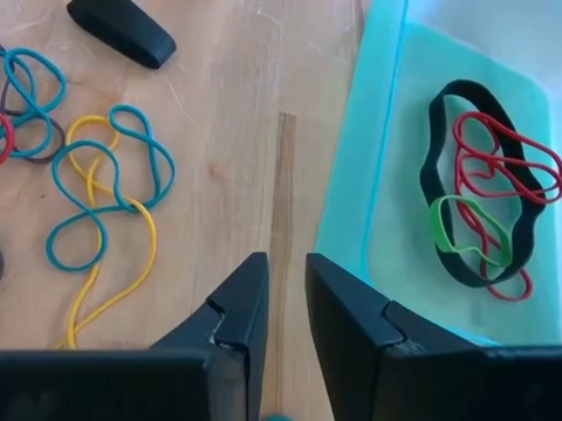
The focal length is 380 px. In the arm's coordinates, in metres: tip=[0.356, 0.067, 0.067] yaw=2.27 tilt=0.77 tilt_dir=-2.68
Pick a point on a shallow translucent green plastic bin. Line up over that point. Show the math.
Shallow translucent green plastic bin: at (546, 50)
Going straight down, the gripper lands at: (243, 307)
Gap right in the image ~ 0.231 m
Gap up in the image ~ 0.198 m
Image right, in the arm's axes = (cos(yaw), sin(yaw)) = (cos(2.27), sin(2.27)) = (-0.644, 0.765)
Image up, in the arm's axes = (-sin(yaw), cos(yaw)) = (-0.765, -0.644)
Move = gap right * image right + gap up * image up = 0.231 * (-0.644, 0.765) + 0.198 * (-0.765, -0.644) = (-0.300, 0.049) m
Goal = tip + move = (0.356, 0.067) + (-0.300, 0.049) = (0.056, 0.116) m
Length of the move = sqrt((-0.300)**2 + 0.049**2) = 0.304 m
Lined up before the move (within 0.02 m)? 0.304 >= 0.02, so no
